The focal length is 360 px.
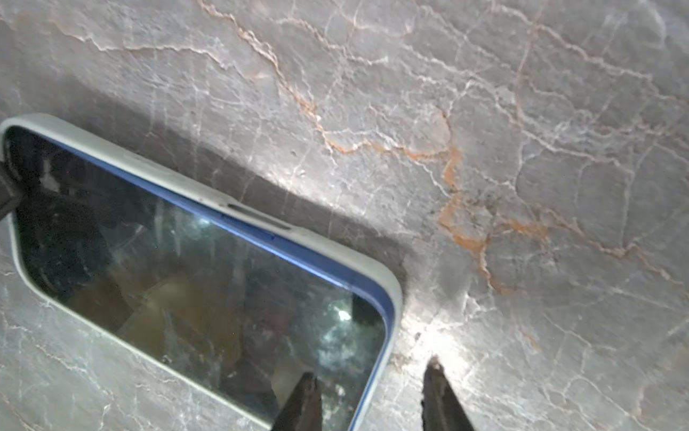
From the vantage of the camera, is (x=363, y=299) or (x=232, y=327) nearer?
(x=363, y=299)

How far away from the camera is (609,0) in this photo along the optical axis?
0.079m

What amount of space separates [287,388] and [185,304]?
1.79 inches

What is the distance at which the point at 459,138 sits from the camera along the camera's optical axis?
0.100 metres

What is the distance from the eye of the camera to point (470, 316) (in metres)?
0.115

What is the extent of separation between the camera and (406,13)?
9.5 centimetres

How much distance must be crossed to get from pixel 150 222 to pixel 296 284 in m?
0.054

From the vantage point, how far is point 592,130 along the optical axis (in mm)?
89

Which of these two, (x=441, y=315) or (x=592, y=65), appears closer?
(x=592, y=65)

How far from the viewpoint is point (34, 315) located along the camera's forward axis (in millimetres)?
185

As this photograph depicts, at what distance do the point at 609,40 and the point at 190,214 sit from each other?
0.416 ft

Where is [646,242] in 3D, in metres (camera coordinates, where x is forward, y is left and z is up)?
(0.093, -0.082, -0.007)

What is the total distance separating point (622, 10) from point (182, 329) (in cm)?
16.3

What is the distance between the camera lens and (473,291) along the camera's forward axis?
0.112 meters

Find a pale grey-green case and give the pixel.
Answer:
(110, 158)

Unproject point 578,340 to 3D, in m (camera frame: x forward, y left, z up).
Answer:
(0.107, -0.071, -0.035)

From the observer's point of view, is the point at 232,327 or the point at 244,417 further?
the point at 244,417

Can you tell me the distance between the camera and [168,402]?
0.173 metres
